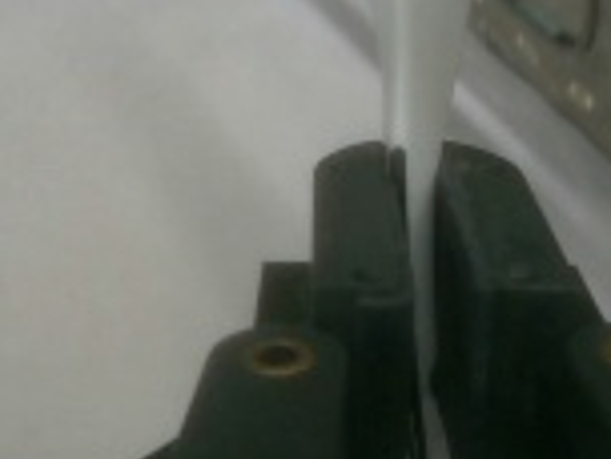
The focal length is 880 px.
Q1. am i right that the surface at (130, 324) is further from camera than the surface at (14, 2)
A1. Nope.

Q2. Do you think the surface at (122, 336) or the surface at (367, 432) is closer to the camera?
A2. The surface at (367, 432).

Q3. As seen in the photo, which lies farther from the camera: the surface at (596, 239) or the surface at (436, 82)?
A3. The surface at (596, 239).

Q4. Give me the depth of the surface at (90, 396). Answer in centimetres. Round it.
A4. 20 cm.

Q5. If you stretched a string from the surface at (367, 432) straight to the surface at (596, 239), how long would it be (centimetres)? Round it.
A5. 13 cm.

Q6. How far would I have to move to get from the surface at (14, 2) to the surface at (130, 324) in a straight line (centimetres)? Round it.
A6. 11 cm.

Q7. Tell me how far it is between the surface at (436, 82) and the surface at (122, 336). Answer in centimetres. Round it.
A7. 13 cm.

